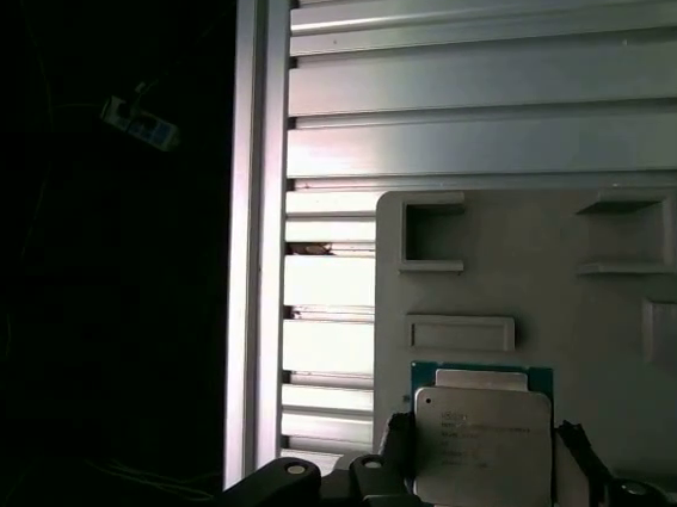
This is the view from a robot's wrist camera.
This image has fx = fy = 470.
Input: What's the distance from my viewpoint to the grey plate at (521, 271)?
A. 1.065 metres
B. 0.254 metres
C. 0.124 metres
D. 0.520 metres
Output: B. 0.254 metres
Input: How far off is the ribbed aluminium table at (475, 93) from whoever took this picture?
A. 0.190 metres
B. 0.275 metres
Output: B. 0.275 metres
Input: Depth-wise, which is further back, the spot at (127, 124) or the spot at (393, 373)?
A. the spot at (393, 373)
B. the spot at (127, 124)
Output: B. the spot at (127, 124)
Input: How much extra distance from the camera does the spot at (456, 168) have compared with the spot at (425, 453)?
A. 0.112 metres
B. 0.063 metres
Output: A. 0.112 metres
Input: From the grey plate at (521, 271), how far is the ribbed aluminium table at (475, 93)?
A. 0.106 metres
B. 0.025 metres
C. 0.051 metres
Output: A. 0.106 metres
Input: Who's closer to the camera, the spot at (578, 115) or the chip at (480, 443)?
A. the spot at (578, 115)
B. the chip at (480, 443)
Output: B. the chip at (480, 443)
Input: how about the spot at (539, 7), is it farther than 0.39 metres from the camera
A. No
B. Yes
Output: A. No
